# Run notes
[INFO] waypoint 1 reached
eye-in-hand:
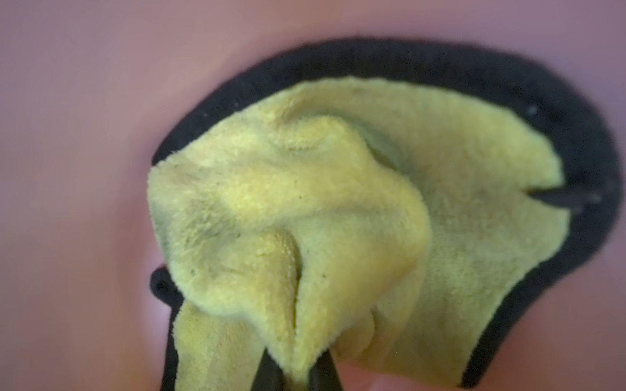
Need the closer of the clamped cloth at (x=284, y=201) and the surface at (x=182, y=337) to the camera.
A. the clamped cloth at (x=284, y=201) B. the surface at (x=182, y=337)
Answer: A
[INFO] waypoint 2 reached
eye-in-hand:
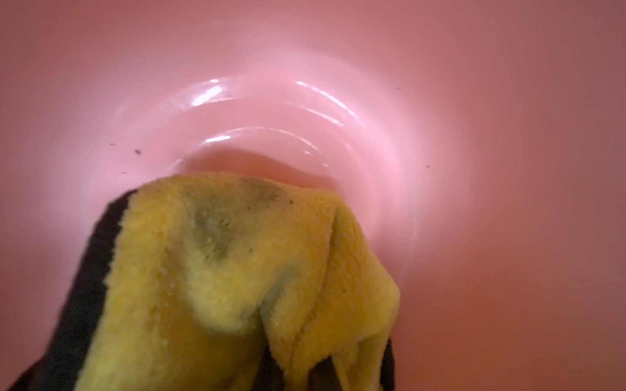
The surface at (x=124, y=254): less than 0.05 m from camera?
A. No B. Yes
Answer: A
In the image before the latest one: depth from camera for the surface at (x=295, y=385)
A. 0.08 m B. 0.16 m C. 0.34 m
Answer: A
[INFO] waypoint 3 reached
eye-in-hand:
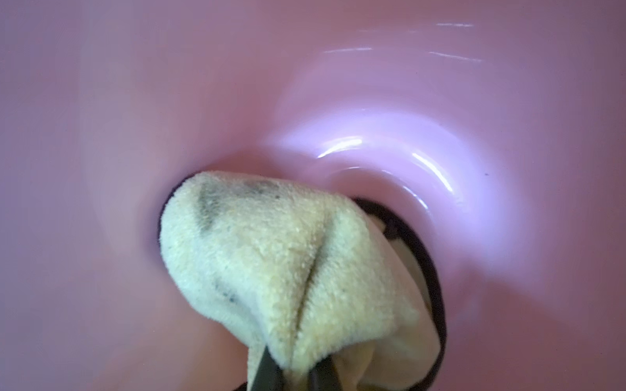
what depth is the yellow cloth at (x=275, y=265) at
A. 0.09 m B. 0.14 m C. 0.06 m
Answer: A
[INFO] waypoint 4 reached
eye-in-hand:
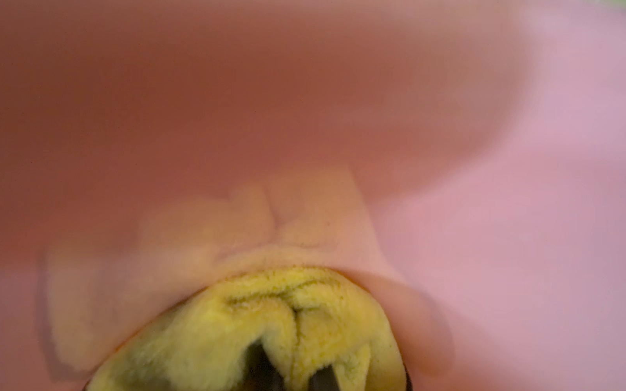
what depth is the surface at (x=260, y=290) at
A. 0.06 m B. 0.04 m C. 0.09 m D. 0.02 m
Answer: C
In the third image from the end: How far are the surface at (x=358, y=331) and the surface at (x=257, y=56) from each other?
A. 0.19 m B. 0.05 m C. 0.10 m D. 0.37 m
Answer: C
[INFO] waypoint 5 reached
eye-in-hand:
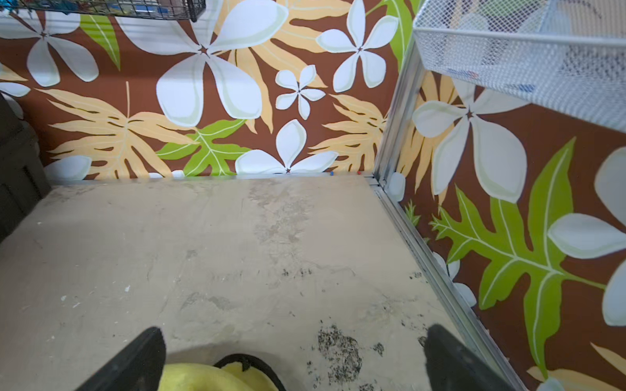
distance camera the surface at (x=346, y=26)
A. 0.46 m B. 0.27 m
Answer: A
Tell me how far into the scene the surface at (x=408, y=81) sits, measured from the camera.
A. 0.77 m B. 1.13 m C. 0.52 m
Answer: C
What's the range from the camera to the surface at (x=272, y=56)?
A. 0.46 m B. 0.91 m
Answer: A
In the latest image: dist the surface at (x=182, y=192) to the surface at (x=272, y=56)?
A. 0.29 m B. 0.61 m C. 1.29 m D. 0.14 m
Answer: A
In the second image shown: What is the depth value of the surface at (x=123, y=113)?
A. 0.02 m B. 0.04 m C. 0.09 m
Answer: C
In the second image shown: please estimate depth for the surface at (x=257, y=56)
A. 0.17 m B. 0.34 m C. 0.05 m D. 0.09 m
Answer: D
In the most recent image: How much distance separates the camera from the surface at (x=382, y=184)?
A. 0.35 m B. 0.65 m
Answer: B
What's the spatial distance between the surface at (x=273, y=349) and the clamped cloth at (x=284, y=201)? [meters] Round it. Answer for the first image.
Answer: 0.05 m
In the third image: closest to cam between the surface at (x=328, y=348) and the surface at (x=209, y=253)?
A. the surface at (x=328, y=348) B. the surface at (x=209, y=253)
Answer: A
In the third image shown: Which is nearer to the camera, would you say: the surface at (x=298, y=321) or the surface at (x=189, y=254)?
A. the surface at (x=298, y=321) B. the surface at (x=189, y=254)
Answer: A
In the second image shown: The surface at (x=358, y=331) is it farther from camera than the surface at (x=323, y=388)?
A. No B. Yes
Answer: B
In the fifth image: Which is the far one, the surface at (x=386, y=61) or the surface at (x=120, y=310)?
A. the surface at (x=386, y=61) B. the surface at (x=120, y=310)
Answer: A
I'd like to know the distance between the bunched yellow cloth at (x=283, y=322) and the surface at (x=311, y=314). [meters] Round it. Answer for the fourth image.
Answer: 0.01 m
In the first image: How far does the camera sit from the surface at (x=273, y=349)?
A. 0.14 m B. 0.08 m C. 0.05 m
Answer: B
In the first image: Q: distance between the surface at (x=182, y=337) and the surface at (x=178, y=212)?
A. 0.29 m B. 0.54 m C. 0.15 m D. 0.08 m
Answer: D
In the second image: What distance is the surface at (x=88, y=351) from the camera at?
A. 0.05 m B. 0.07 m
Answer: B
